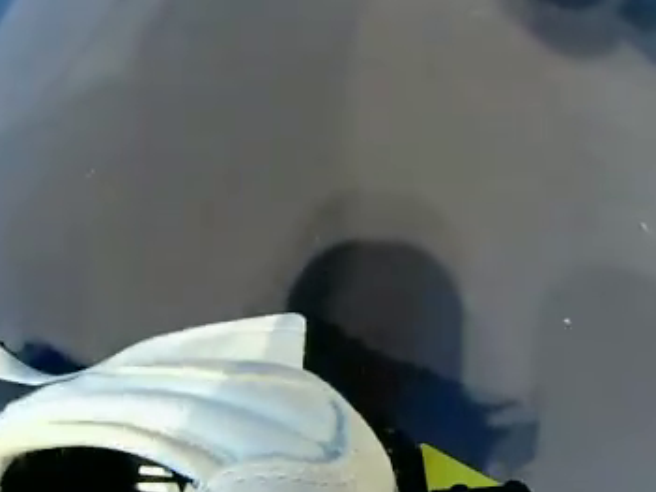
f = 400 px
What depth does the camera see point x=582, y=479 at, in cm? 12.7 centimetres
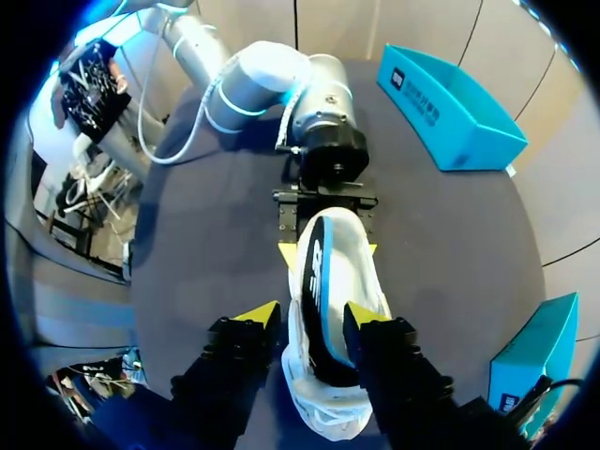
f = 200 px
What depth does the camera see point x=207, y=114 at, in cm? 26.9 centimetres
